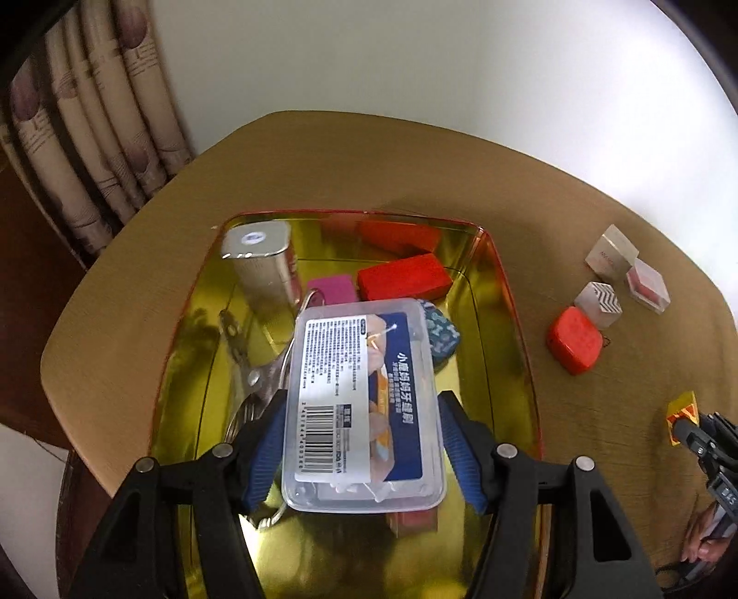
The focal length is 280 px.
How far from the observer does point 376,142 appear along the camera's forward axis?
34.7 cm

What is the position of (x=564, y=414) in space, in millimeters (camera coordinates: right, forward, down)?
(148, 166, 76)

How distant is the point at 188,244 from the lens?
24.7 centimetres

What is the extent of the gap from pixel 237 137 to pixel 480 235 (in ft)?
1.412

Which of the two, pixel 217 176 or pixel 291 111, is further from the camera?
pixel 291 111

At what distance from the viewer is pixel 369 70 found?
0.342m

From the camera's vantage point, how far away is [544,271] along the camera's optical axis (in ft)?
0.766

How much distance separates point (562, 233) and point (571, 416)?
21.1 cm

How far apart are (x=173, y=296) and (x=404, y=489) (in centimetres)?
24.2

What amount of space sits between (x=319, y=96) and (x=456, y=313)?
473mm

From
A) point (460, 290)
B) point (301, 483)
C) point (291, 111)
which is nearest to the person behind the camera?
point (301, 483)

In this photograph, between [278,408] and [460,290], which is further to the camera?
[460,290]

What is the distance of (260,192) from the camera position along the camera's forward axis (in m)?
0.287

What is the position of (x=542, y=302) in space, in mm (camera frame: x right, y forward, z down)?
(153, 215, -9)

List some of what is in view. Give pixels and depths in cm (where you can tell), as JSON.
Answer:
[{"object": "clear plastic box", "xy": [361, 410]}, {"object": "pink block", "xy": [331, 287], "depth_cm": 18.6}, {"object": "toffee tin", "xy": [496, 322], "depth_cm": 15.7}, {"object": "red block", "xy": [403, 276], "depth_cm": 19.5}, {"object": "silver metal canister", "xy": [260, 260], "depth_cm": 11.4}]

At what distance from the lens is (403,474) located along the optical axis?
0.086 metres

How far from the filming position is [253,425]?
0.279 feet

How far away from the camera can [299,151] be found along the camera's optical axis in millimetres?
336
